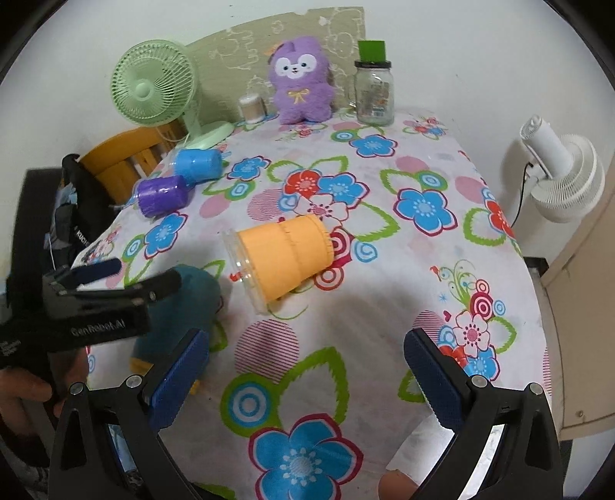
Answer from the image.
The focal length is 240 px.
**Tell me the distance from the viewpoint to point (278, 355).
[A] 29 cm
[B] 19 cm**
B

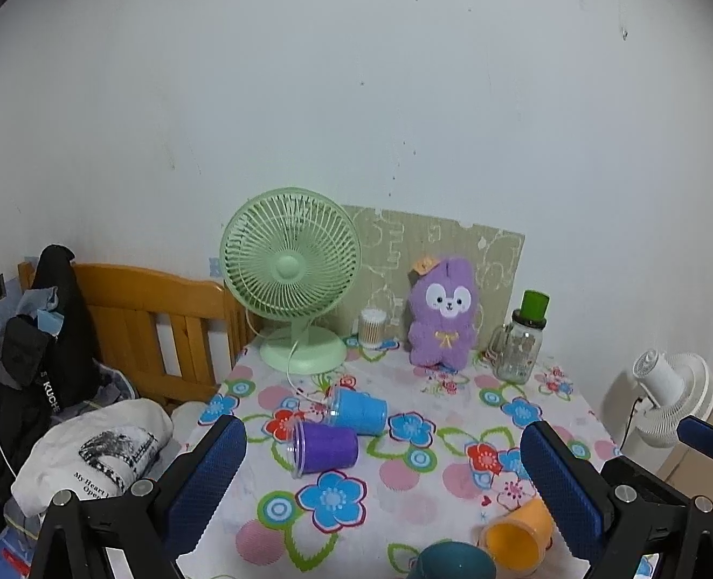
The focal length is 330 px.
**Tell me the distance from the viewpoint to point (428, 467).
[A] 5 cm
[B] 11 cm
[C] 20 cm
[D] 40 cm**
D

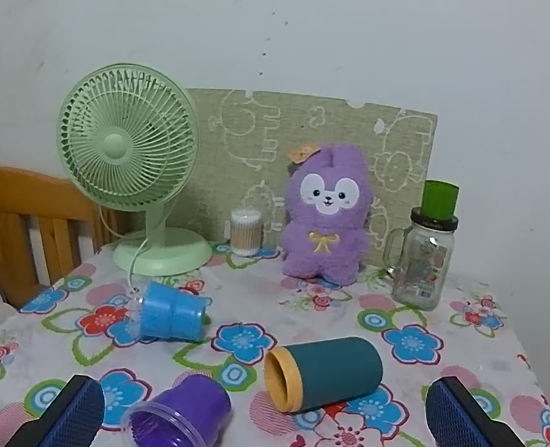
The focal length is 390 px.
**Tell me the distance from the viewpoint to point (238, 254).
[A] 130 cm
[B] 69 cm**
B

